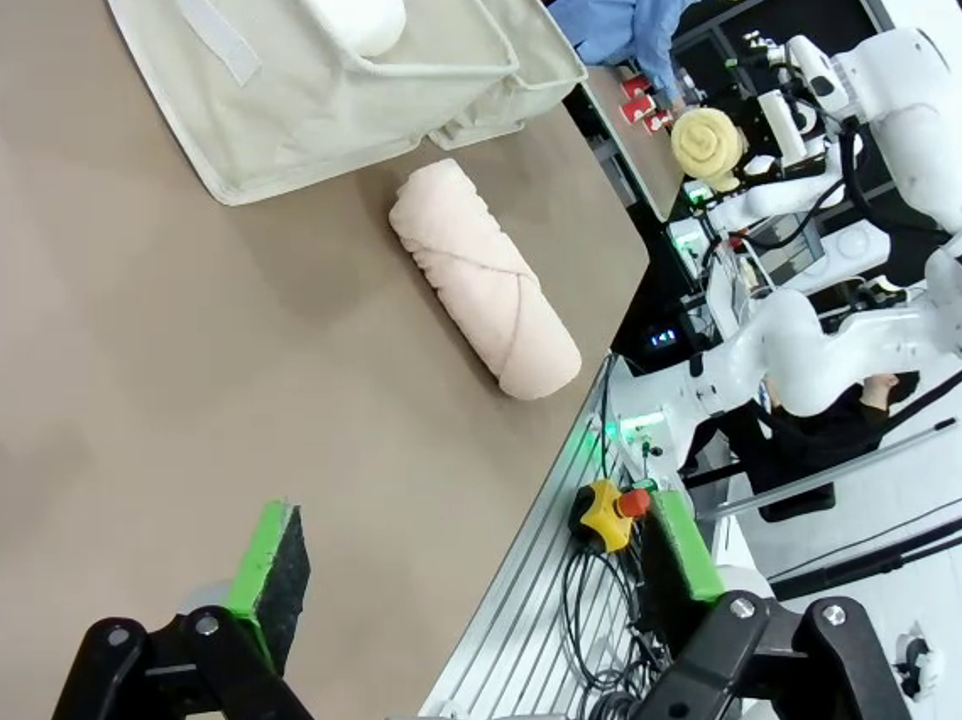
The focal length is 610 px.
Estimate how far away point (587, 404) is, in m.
1.004
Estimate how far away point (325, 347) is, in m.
0.397
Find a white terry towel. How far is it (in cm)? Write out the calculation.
Pixel: (487, 286)
Endpoints: (411, 174), (557, 390)
Apparent size = √((557 - 411)² + (390 - 174)²) = 261 px
Real size ≈ 21.2 cm
Distance = focal length × real size / apparent size = 610 × 21.2 / 261 = 49.5 cm
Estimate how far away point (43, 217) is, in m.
0.264
